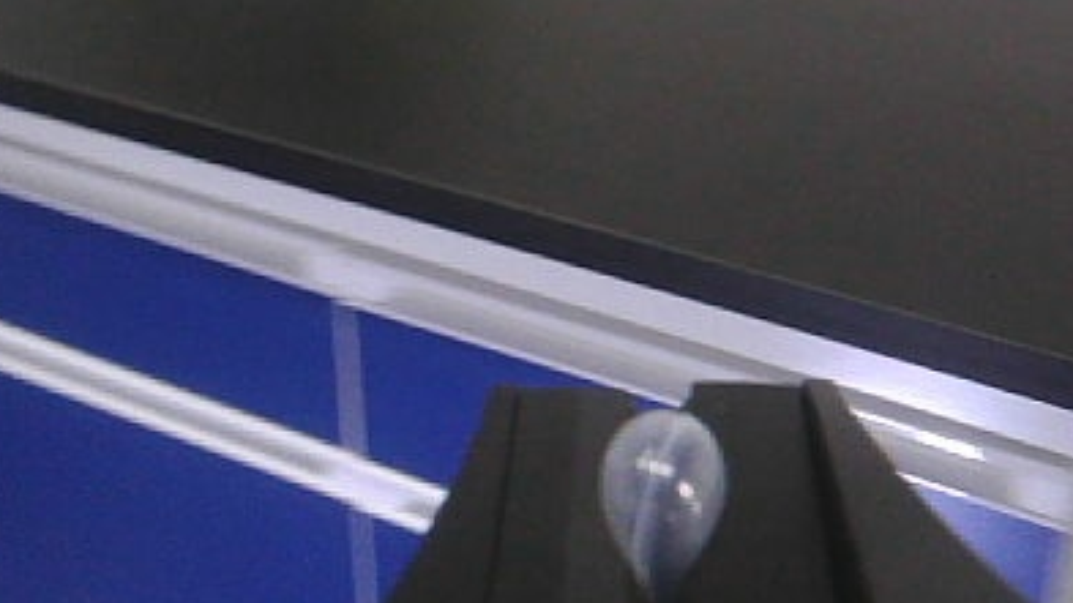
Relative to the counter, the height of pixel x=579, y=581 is 26.3 centimetres.
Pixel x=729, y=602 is 26.2 centimetres above the counter.
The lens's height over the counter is 33.0 centimetres.
